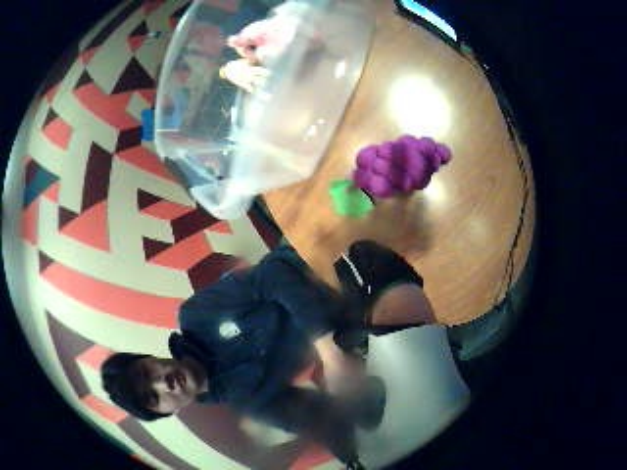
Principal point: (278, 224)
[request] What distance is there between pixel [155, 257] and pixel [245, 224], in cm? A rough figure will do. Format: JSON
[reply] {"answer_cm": 96}
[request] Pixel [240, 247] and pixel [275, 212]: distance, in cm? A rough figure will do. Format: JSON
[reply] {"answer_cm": 117}
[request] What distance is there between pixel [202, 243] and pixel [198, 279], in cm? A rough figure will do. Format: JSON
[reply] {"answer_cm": 33}
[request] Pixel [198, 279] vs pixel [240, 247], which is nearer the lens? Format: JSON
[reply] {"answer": "pixel [198, 279]"}
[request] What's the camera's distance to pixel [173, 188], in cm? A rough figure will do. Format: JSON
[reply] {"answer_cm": 134}
